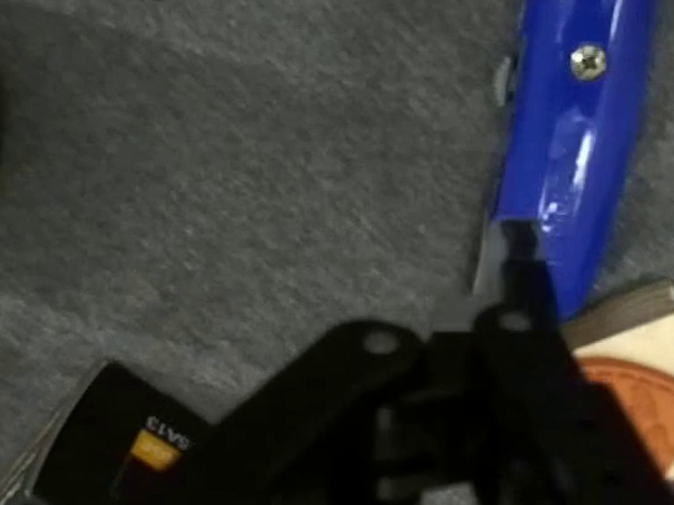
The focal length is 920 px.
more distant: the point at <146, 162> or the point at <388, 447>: The point at <146, 162>
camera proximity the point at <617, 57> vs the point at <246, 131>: The point at <617, 57>
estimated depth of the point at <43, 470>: 237 millimetres
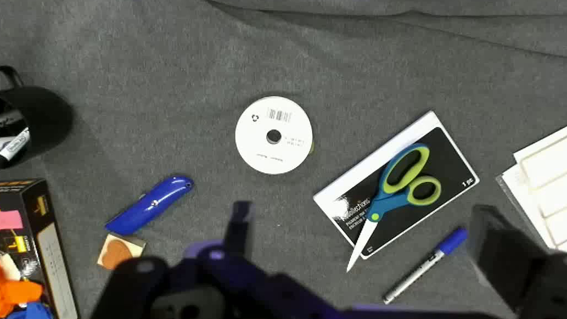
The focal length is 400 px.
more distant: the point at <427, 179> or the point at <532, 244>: The point at <427, 179>
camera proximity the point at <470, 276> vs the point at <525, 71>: The point at <525, 71>
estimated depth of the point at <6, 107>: 472 millimetres
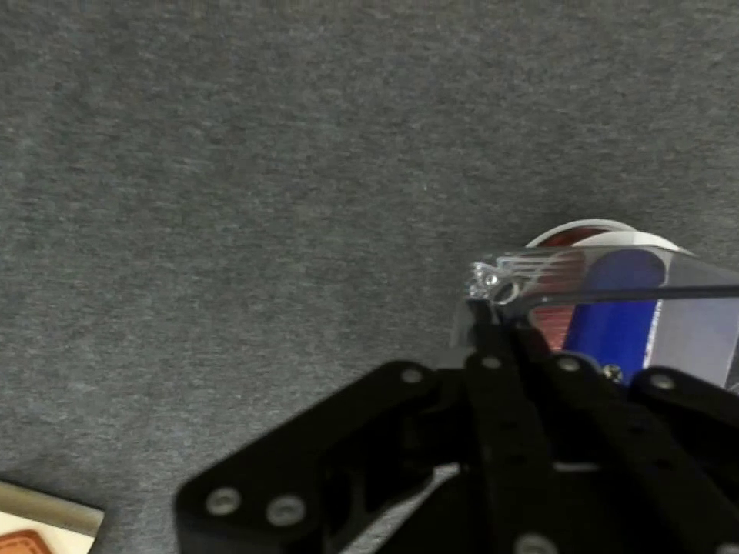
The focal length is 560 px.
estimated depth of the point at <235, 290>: 246 millimetres
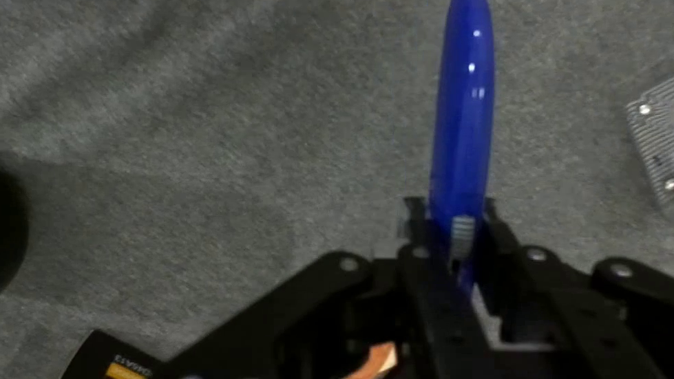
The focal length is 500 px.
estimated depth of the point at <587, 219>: 301 millimetres
